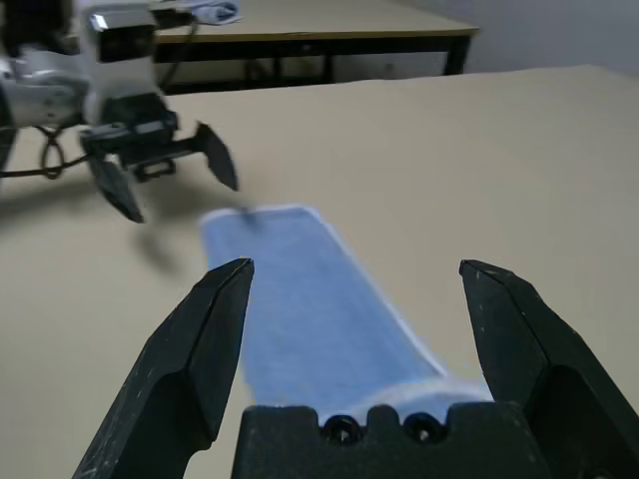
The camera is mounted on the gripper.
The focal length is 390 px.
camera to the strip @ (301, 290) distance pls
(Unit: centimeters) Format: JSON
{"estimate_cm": 27.2}

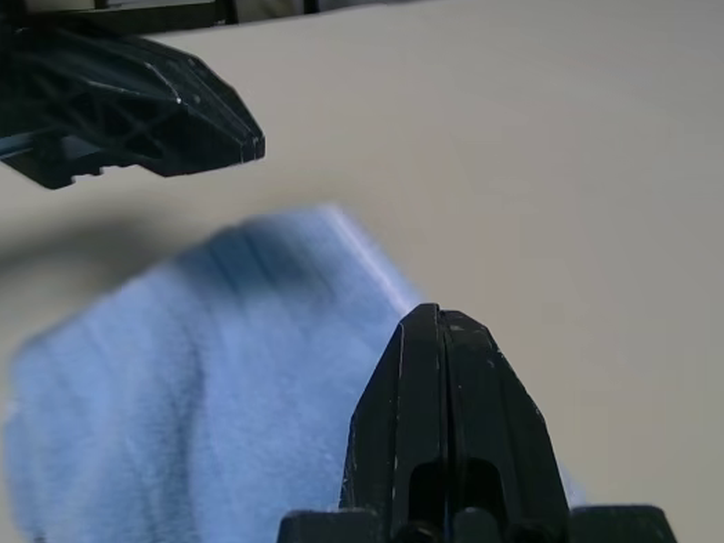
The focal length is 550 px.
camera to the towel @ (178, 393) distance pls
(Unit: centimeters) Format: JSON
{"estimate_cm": 17.5}

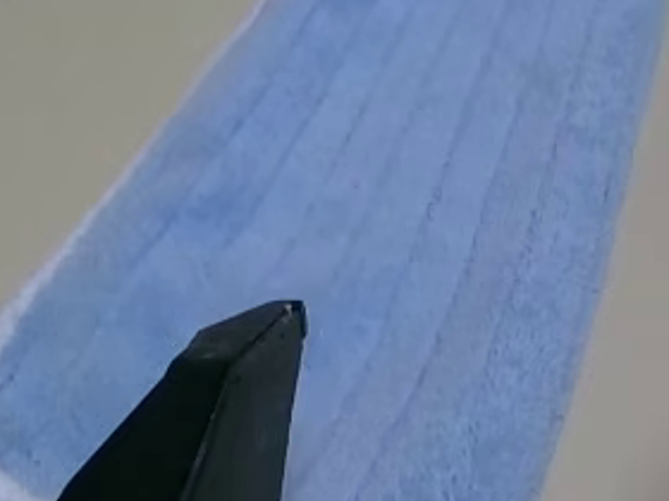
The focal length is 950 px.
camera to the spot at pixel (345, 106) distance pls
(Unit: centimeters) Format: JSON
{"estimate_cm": 23.3}

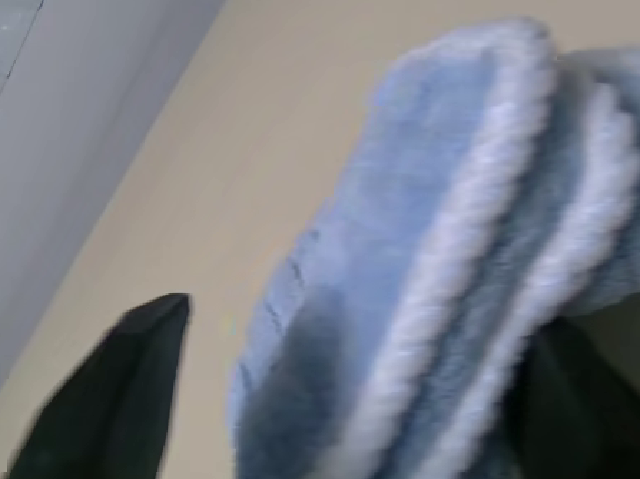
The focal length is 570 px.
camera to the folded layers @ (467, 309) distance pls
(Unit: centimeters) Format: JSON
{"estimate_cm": 10.7}

